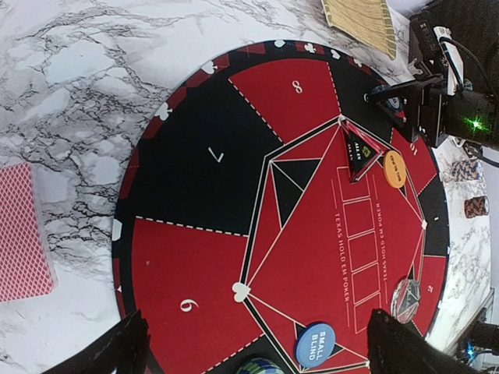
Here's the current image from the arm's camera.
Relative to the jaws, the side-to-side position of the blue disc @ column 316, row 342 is 5.8 cm to the right.
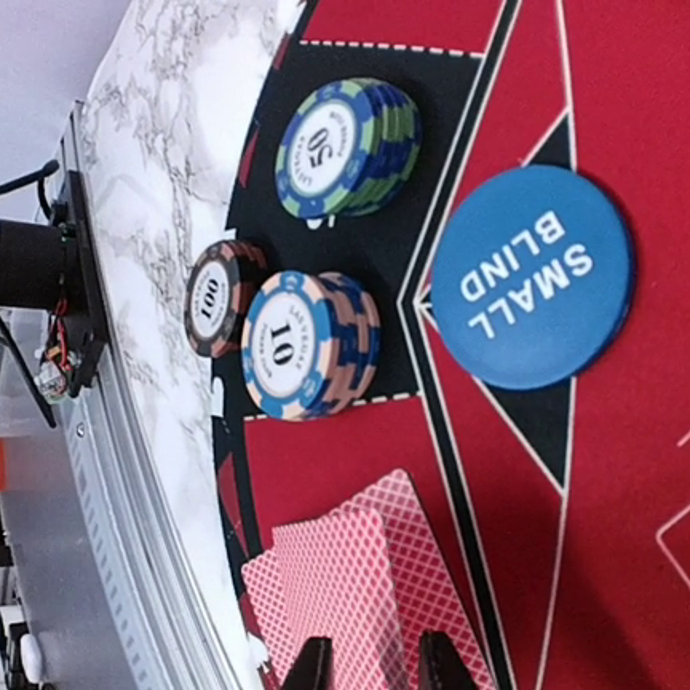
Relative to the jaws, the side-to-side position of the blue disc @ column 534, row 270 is 3.3 cm to the right.
